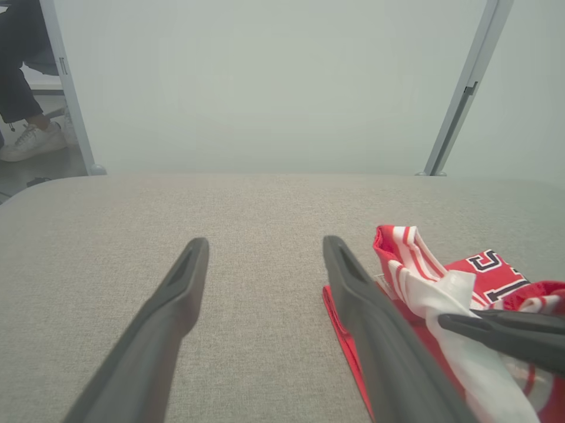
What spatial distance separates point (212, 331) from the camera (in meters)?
0.242

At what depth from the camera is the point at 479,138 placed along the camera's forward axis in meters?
0.873

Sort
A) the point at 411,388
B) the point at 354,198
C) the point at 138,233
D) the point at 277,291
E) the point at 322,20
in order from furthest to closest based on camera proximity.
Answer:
the point at 322,20, the point at 354,198, the point at 138,233, the point at 277,291, the point at 411,388

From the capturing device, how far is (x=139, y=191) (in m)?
0.430

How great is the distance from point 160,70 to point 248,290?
1.996 ft

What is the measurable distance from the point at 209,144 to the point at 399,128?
52.7 cm

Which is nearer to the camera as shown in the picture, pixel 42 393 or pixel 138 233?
pixel 42 393

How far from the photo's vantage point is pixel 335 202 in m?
0.434

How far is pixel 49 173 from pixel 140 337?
1789 mm

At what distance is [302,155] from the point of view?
2.689ft

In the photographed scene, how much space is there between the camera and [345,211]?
414 mm

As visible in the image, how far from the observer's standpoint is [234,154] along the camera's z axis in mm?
789

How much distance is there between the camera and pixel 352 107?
2.534 feet

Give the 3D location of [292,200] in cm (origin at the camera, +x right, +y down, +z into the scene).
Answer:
(1.6, -1.6, 43.3)

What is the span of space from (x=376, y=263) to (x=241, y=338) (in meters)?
0.172

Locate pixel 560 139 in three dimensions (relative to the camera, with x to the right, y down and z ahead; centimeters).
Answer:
(88.3, -23.0, 91.2)

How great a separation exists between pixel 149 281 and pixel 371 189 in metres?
0.361

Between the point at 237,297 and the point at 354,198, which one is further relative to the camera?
the point at 354,198

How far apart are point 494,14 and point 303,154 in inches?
22.56

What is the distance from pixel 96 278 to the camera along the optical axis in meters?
0.276

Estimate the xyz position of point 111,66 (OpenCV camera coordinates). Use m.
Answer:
(-0.388, -0.332, 0.642)

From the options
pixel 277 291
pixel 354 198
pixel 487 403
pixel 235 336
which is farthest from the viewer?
pixel 354 198

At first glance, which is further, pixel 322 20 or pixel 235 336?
pixel 322 20
